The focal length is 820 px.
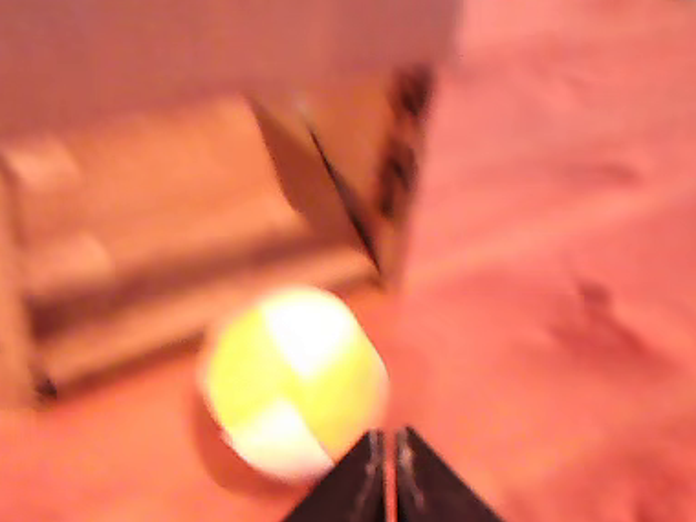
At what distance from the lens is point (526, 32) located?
0.57 meters

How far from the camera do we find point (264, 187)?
1.101 feet

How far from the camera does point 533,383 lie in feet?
1.02

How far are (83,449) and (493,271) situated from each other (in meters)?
0.18

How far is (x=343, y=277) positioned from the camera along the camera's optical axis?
1.084ft

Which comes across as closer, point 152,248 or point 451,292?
point 152,248

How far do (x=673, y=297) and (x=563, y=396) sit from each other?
88 millimetres

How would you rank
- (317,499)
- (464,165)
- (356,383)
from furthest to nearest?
(464,165) → (356,383) → (317,499)

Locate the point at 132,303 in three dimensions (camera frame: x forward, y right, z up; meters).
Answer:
(0.295, -0.077, -0.015)

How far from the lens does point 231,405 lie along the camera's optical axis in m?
0.25

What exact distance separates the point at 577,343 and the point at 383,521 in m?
0.24

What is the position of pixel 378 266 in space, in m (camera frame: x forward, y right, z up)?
(0.341, 0.013, -0.002)

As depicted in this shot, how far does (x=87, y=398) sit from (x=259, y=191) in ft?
0.34

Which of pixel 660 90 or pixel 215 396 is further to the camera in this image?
pixel 660 90

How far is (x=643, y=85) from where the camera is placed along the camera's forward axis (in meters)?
0.53

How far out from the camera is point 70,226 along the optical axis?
0.30 metres

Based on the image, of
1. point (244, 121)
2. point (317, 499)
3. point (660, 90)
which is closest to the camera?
point (317, 499)

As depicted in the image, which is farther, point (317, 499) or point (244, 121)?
point (244, 121)

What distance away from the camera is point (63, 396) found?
28.3cm

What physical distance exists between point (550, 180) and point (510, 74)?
0.12m

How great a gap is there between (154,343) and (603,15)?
0.46 meters

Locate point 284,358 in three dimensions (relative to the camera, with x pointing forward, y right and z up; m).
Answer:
(0.243, -0.019, -0.029)

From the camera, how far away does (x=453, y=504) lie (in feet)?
0.33
